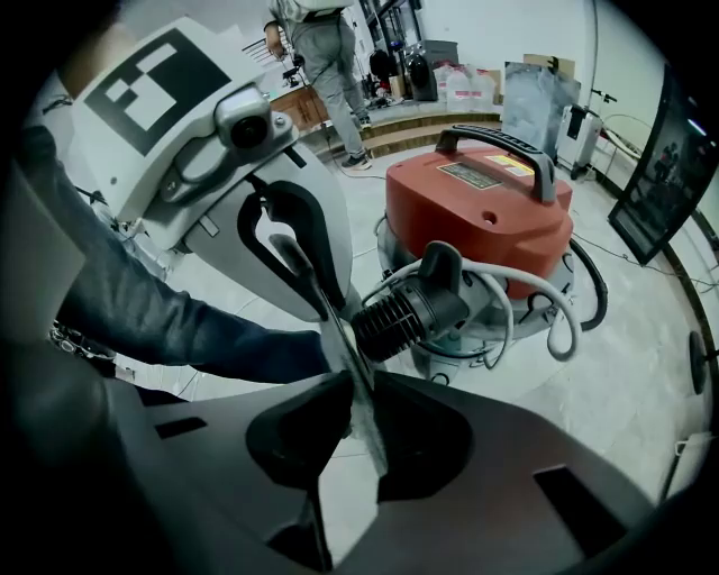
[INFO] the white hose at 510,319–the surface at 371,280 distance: 55cm
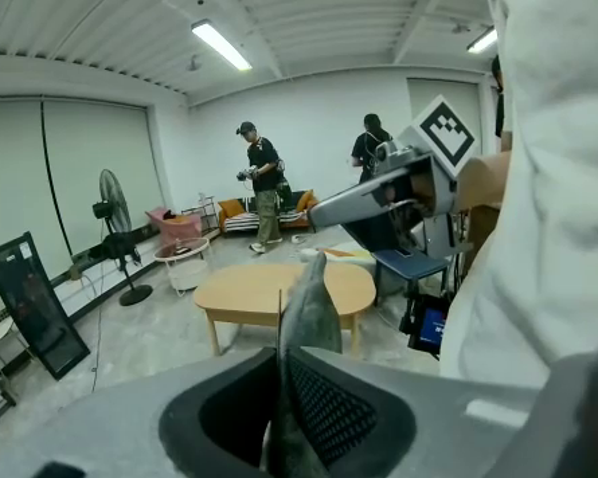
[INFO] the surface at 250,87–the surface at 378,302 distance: 408cm
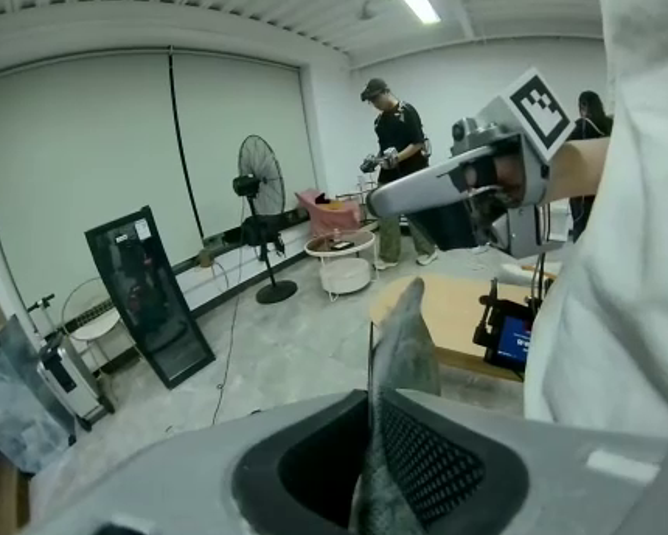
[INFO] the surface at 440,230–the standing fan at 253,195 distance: 209cm
